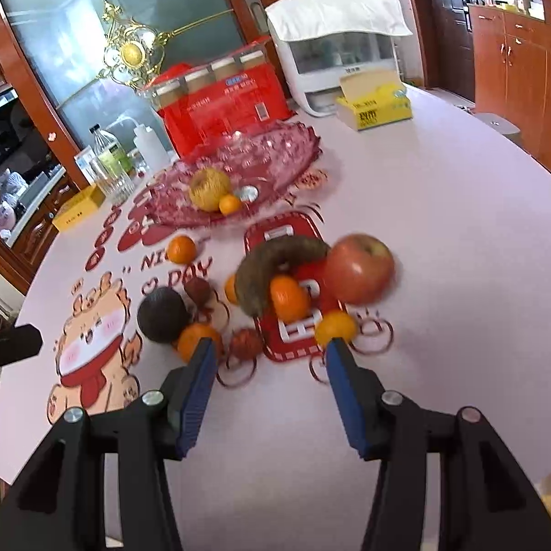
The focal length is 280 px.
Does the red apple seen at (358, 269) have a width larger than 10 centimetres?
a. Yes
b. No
b
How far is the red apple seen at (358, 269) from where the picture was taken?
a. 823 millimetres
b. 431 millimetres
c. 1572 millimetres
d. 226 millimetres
d
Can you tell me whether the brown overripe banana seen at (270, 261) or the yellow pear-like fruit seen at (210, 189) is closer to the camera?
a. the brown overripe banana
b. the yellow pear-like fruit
a
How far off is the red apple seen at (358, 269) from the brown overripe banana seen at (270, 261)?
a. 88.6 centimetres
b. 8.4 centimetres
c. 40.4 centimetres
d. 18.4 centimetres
b
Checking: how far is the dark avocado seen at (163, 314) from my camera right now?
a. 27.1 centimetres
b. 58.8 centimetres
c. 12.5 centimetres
a
